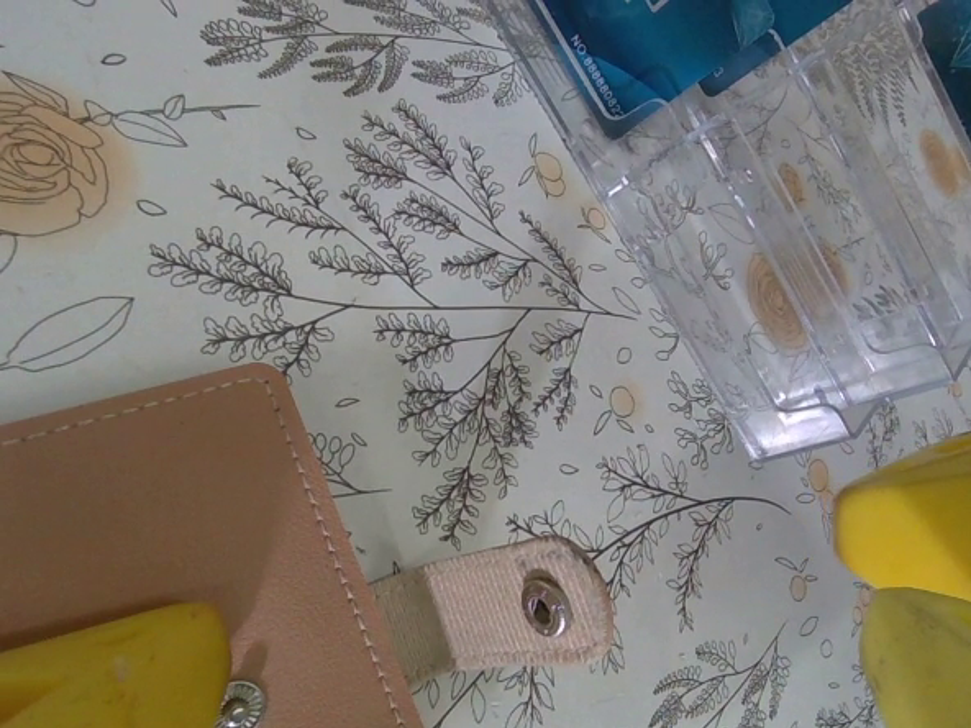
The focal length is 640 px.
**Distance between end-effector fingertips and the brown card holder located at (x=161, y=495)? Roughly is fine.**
Approx. 62 millimeters

